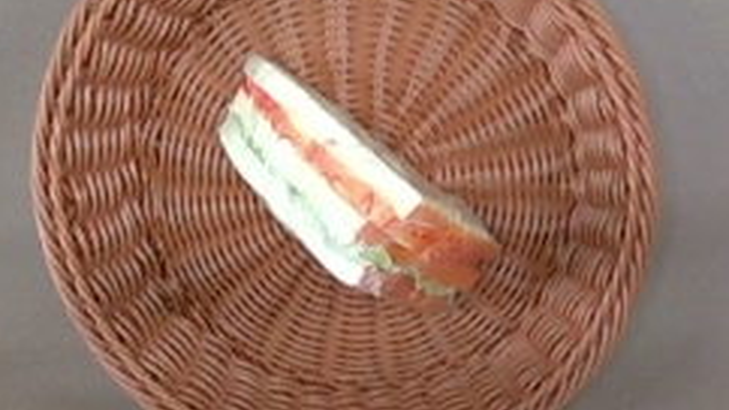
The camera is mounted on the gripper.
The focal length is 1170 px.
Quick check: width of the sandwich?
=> Around 0.05m.
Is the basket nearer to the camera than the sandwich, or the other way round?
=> The sandwich.
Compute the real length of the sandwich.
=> Around 0.14m.
